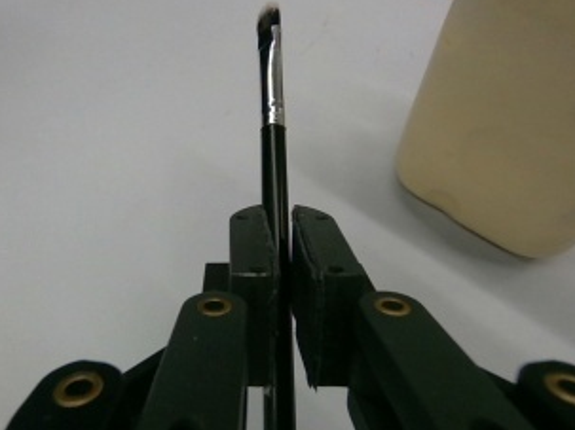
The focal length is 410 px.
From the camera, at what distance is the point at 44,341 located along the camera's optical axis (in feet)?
0.49

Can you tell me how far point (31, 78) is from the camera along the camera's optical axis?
0.25 meters

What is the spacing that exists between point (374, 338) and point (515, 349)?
128 mm

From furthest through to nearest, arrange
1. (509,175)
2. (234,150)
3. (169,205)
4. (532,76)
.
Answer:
1. (234,150)
2. (169,205)
3. (509,175)
4. (532,76)

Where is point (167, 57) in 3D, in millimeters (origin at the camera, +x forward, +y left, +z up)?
(269, 80, 106)

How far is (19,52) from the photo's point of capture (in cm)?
26.4

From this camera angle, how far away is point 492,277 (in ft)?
0.60

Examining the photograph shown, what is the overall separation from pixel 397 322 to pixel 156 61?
25.5 centimetres

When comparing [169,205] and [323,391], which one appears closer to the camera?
[323,391]

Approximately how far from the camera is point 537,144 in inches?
5.74

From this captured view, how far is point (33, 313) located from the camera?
0.509ft

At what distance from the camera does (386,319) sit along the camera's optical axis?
0.07 meters

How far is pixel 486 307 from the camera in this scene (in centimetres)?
17.4

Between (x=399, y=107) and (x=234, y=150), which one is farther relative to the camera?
(x=399, y=107)

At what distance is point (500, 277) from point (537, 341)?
28mm

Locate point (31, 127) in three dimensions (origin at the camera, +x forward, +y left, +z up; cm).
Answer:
(22.0, 14.6, 5.0)

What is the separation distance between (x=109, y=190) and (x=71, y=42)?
0.15 meters
